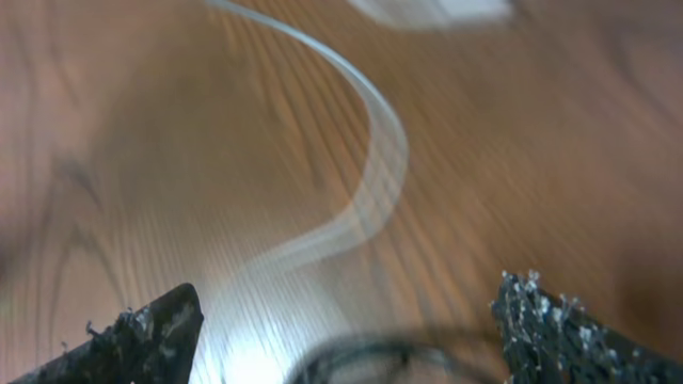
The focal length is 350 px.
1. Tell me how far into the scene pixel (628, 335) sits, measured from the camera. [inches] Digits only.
7.4
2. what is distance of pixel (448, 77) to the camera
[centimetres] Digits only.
28.1
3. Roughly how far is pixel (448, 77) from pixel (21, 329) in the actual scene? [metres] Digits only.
0.420
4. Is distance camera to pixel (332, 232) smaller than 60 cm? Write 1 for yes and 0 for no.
1
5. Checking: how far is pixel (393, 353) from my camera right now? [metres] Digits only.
0.215
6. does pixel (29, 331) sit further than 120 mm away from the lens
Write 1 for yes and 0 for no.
1
